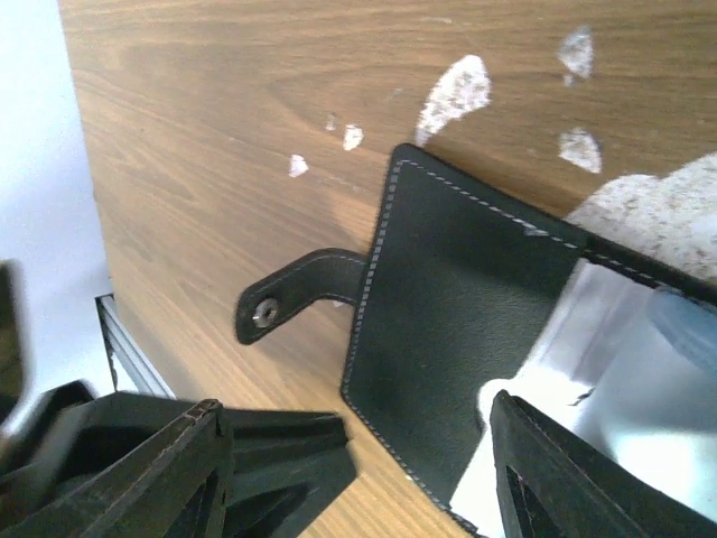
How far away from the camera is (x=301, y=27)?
14.8 centimetres

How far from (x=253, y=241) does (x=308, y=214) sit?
0.050 metres

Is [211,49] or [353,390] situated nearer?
[353,390]

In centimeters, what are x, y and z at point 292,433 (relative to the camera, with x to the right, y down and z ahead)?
(-2.1, 5.2, 13.9)

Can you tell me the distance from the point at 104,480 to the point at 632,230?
0.103m

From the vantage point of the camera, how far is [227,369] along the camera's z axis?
0.275 metres

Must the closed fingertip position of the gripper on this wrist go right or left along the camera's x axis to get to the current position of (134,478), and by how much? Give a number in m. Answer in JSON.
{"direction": "left", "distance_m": 0.032}

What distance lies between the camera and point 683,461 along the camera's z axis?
81 mm

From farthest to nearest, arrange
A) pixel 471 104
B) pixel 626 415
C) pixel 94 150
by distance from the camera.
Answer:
pixel 94 150, pixel 471 104, pixel 626 415

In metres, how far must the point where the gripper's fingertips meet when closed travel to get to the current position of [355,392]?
0.072

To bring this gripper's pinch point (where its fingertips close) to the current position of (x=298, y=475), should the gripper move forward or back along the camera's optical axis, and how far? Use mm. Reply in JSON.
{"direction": "forward", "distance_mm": 33}

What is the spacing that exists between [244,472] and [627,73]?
0.427ft

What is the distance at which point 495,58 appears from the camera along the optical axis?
0.101 meters

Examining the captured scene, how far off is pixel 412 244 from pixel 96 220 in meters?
0.472

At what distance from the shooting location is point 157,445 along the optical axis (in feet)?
0.230

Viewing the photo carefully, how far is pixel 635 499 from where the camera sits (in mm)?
54

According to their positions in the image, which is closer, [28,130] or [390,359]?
[390,359]

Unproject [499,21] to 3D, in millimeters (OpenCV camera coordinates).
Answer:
(31, -56, 99)

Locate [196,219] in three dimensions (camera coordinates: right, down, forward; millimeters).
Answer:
(-96, -30, 255)

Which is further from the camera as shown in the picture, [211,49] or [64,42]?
[64,42]

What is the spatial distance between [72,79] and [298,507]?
0.469 meters

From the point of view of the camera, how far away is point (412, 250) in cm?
12.7

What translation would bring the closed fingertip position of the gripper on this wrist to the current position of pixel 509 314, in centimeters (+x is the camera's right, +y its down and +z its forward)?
(3.6, -2.2, 1.2)

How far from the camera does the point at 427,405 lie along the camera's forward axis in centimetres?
13.8

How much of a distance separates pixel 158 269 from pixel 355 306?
0.779 feet

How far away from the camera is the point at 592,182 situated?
92 mm

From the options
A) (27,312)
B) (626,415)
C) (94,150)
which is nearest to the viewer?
(626,415)
